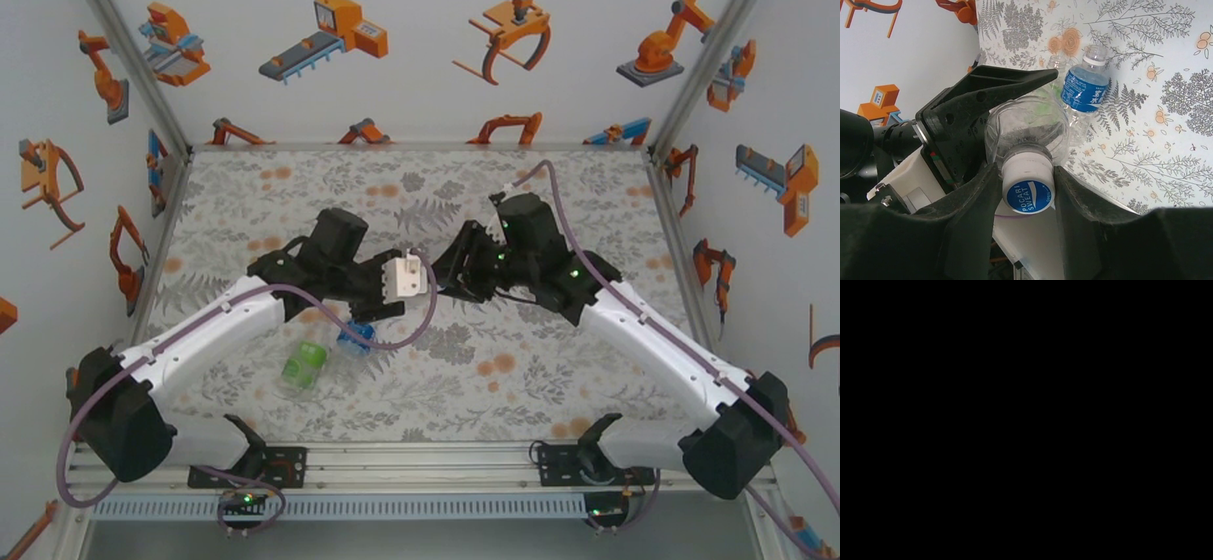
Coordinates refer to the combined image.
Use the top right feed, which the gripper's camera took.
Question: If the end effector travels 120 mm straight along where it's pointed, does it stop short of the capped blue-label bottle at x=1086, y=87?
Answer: Yes.

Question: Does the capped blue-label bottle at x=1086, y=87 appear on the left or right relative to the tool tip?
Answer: right

